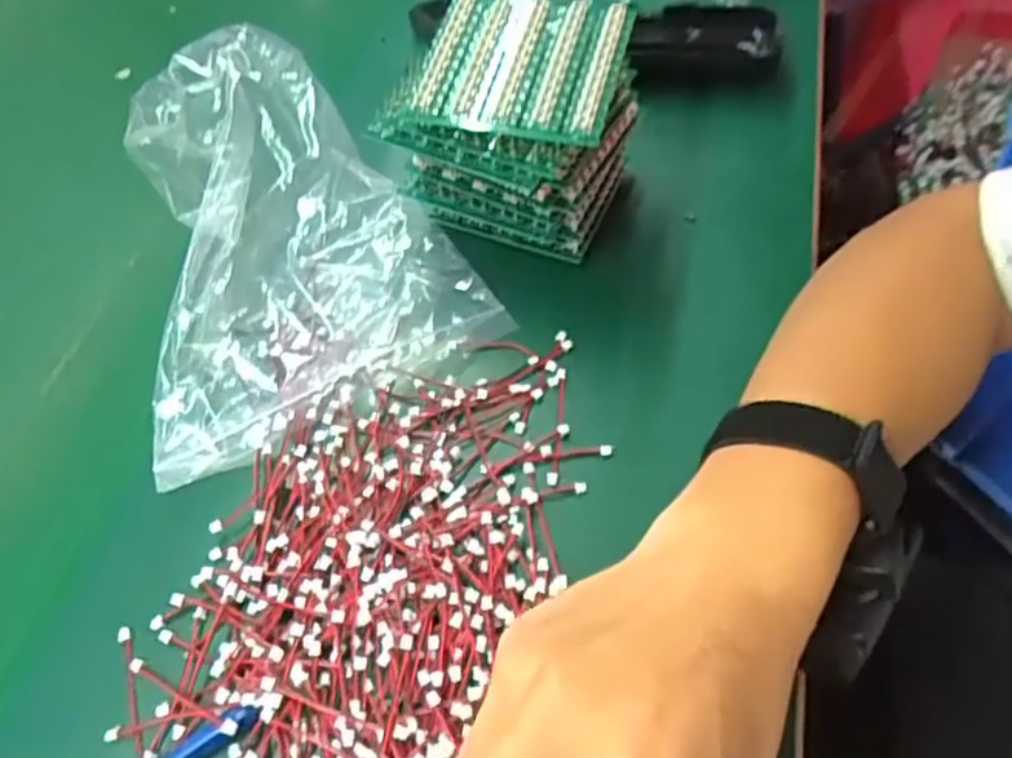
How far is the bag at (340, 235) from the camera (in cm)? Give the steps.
Opposite edges: (211, 31), (379, 377)
Physical size ≈ 19.4 cm
Size in pixels = √((379 - 211)² + (377 - 31)²) = 385 px
Focal length ≈ 770 px
Distance = focal length · physical size / size in pixels = 770 · 19.4 / 385 = 38.8 cm
